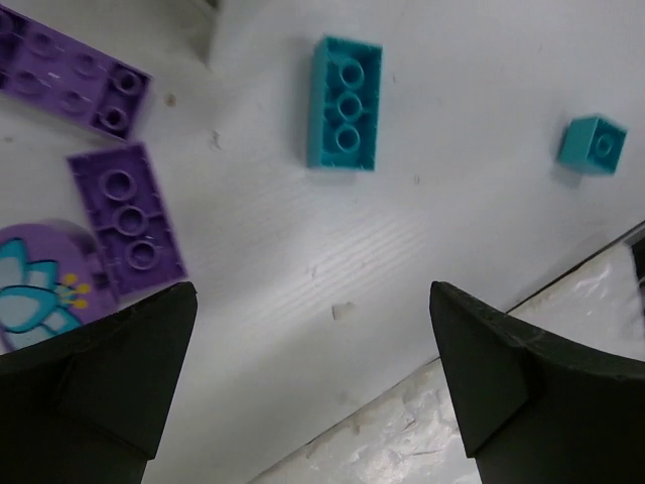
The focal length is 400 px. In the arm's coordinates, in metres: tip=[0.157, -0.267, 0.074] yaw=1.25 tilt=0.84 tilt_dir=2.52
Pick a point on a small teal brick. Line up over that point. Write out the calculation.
Small teal brick: pixel (346, 76)
Going straight down, the gripper lands at: (274, 264)
Error right in the picture ≈ 0.036 m
Error up in the picture ≈ 0.098 m
Picture right, in the arm's axes = (cos(yaw), sin(yaw)) = (cos(1.25), sin(1.25)) = (0.315, 0.949)
Picture up, in the arm's axes = (-sin(yaw), cos(yaw)) = (-0.949, 0.315)
Move = error right × picture right + error up × picture up = 0.036 × (0.315, 0.949) + 0.098 × (-0.949, 0.315) = (-0.082, 0.065) m
Goal = tip + move = (0.157, -0.267) + (-0.082, 0.065) = (0.075, -0.202) m
Length of the move = √((-0.082)² + 0.065²) = 0.105 m
Lined up before moving (within 0.02 m)? 0.105 ≥ 0.02, so no
